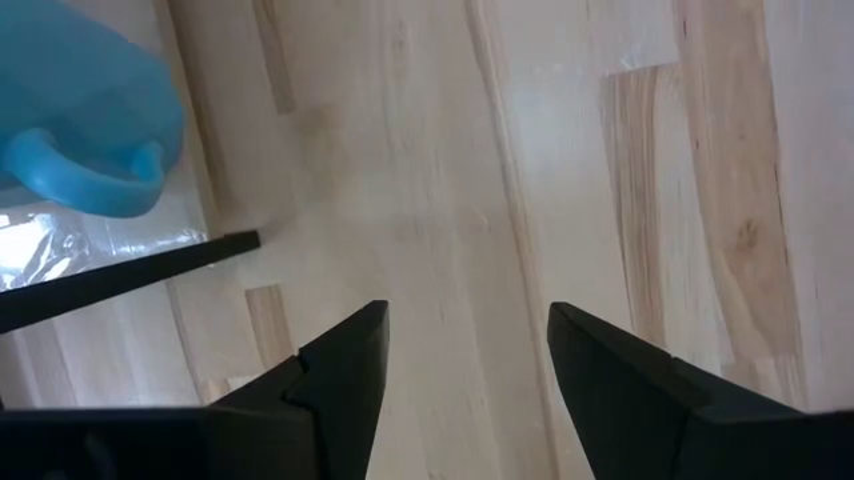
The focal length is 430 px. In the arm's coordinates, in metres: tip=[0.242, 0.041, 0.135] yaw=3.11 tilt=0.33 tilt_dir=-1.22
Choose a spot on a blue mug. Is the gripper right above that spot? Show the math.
Blue mug: at (80, 122)
Going straight down, the gripper lands at: (480, 268)
Offset right in the picture ≈ -0.134 m
Offset up in the picture ≈ 0.059 m
Picture right, in the arm's axes = (cos(yaw), sin(yaw)) = (cos(3.11), sin(3.11)) = (-1.000, 0.032)
Picture up, in the arm's axes = (-sin(yaw), cos(yaw)) = (-0.032, -1.000)
Move = offset right × picture right + offset up × picture up = -0.134 × (-1.000, 0.032) + 0.059 × (-0.032, -1.000) = (0.132, -0.063) m
Target = tip + move = (0.242, 0.041) + (0.132, -0.063) = (0.374, -0.022) m
Distance to move = √(0.132² + (-0.063)²) = 0.146 m
Lined up (within 0.02 m)? 0.146 ≥ 0.02, so no
